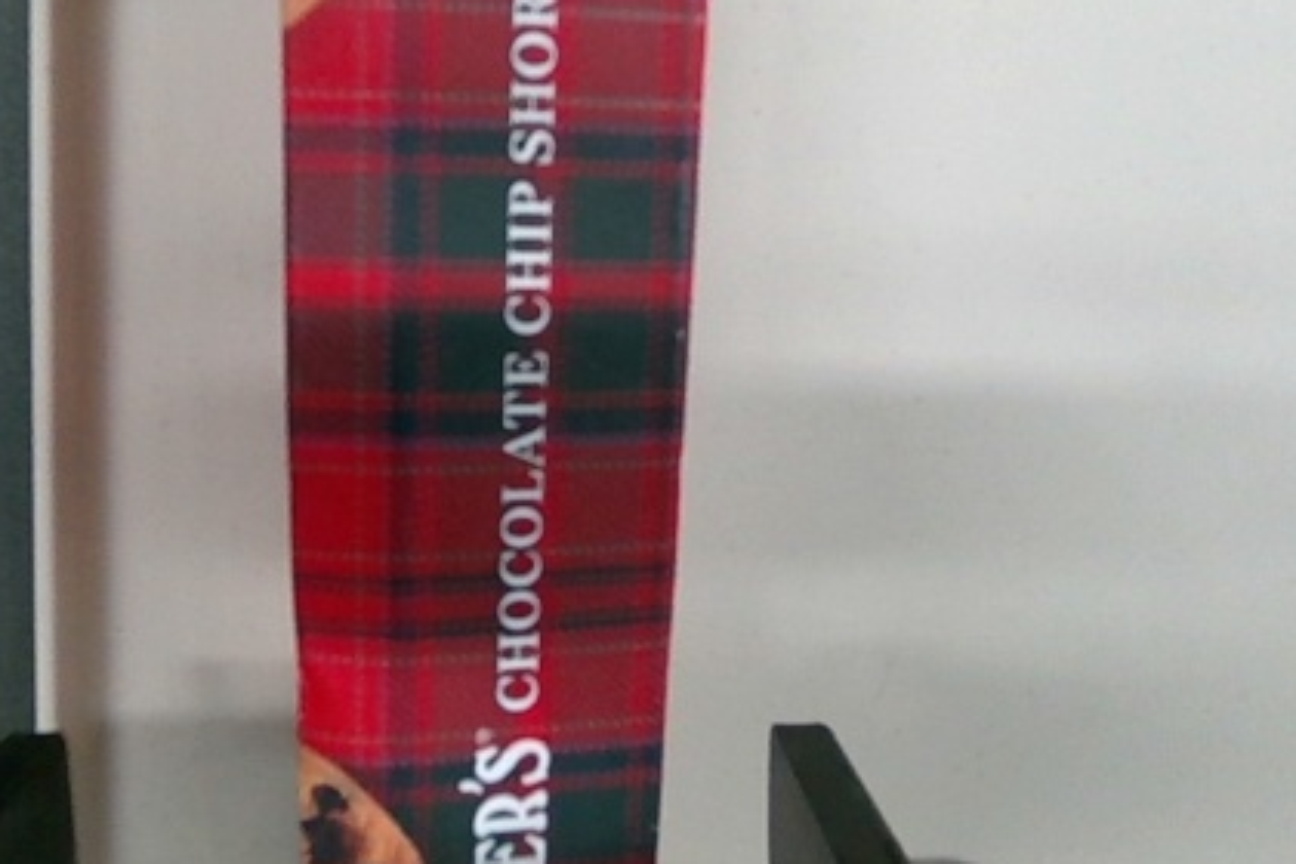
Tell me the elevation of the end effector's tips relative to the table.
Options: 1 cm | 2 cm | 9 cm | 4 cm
4 cm

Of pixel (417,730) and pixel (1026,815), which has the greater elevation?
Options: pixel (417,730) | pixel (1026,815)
pixel (417,730)

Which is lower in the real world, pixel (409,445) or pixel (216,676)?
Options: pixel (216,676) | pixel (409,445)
pixel (216,676)

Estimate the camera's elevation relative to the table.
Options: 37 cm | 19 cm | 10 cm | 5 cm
19 cm

